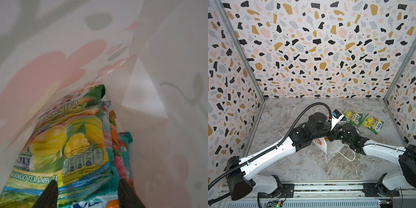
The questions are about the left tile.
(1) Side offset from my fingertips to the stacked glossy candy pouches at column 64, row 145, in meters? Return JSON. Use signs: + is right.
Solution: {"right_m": -0.025}
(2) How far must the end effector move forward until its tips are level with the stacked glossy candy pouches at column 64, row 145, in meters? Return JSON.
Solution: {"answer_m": 0.051}
